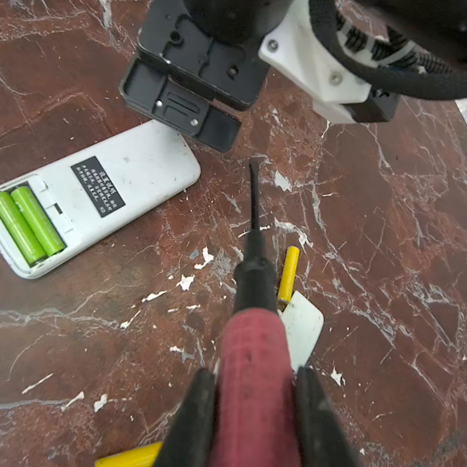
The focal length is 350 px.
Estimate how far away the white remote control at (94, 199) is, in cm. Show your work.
Real size ≈ 5.4 cm
Edges: (68, 156), (114, 231)
Size in pixels = √((114 - 68)² + (231 - 156)²) = 88 px
Depth = focal length × real size / size in pixels = 350 × 5.4 / 88 = 21.5 cm
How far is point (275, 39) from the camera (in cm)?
17.6
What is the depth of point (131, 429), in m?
0.206
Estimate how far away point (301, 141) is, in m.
0.353
